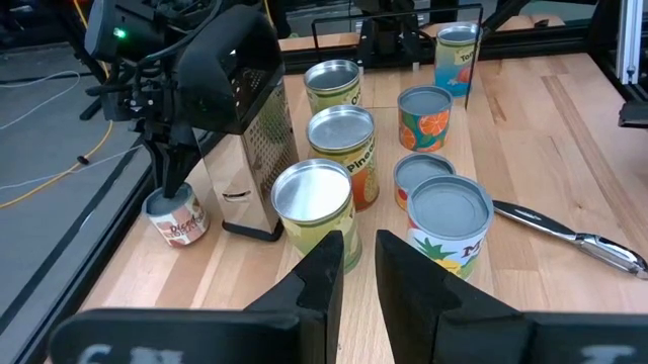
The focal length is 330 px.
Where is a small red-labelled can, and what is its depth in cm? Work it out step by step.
Location: (421, 166)
Endpoints: (395, 191), (441, 156)
Apparent size = sqrt((441 - 395)**2 + (191 - 156)**2) = 58 px
Actual size ~ 6.6 cm
Depth = focal length * actual size / apparent size = 330 * 6.6 / 58 = 37.6 cm
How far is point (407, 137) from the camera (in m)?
0.412
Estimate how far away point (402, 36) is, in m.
0.631
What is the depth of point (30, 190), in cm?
200.8
